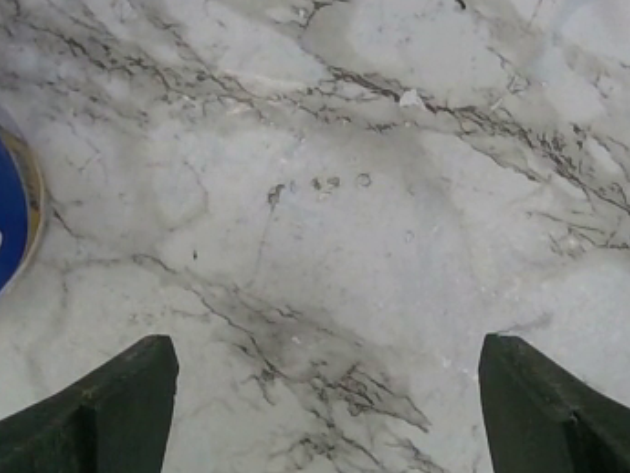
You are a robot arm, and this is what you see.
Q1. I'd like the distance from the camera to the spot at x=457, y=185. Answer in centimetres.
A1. Roughly 28.4 cm.

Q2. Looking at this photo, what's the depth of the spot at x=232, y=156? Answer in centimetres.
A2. Roughly 29.4 cm from the viewpoint.

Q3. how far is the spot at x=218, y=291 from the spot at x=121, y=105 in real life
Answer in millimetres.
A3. It's about 86 mm.

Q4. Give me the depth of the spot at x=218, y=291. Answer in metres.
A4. About 0.291 m.

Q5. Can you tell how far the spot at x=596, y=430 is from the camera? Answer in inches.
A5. About 3.5 in.

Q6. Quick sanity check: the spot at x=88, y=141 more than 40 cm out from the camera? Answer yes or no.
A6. no

